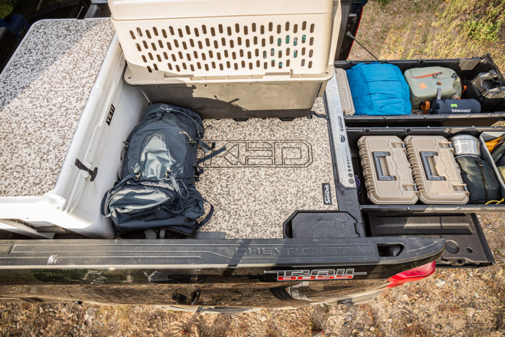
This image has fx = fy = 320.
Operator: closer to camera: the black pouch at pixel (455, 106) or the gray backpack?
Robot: the gray backpack
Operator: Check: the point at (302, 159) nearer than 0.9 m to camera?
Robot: no
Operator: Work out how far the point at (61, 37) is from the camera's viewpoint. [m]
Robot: 1.63 m
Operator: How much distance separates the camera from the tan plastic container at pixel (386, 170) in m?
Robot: 1.99 m
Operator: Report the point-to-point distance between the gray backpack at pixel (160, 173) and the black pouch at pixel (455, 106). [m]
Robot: 2.01 m
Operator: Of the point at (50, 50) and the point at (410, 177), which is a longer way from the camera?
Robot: the point at (410, 177)
